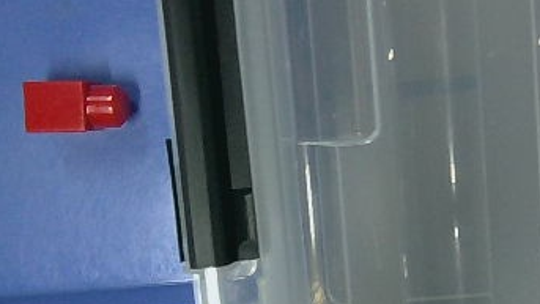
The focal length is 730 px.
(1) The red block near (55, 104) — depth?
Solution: About 17.5 in.
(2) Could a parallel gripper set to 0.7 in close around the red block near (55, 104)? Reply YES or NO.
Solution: NO
